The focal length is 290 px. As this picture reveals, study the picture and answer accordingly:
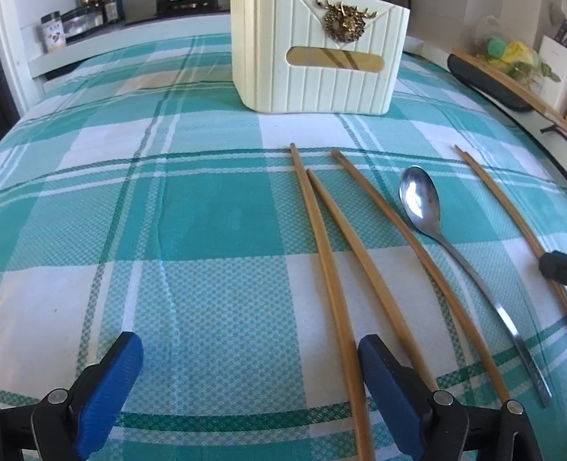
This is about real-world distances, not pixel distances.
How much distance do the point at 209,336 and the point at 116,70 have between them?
1.623 feet

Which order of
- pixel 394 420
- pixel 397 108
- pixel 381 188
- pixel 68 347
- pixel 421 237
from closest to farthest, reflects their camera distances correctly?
1. pixel 394 420
2. pixel 68 347
3. pixel 421 237
4. pixel 381 188
5. pixel 397 108

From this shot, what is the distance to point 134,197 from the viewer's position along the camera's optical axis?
16.4cm

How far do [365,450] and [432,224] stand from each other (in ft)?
0.439

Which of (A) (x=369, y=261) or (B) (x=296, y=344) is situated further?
(A) (x=369, y=261)

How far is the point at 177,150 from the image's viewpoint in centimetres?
20.2

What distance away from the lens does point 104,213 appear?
0.505ft

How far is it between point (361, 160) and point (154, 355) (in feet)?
0.621

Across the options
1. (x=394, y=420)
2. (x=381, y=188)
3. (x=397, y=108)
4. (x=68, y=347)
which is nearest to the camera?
(x=394, y=420)

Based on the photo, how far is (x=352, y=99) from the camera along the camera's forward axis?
0.851 ft

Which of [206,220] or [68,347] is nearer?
[68,347]

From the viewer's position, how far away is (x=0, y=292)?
0.346ft

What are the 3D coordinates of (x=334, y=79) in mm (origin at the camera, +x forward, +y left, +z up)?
(239, -50, 140)

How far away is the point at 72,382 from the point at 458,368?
0.581 feet

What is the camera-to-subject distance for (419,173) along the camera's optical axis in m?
0.168

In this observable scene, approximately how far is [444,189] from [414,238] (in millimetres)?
83

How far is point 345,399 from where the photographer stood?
3.90 inches

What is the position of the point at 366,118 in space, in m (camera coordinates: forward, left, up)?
(0.272, -0.087, 0.115)

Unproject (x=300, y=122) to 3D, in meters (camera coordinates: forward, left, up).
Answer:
(0.247, -0.017, 0.097)

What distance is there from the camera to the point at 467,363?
10.9 centimetres

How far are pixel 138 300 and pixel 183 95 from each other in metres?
0.247

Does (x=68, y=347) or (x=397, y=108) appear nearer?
(x=68, y=347)

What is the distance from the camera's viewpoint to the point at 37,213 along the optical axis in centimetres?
15.0
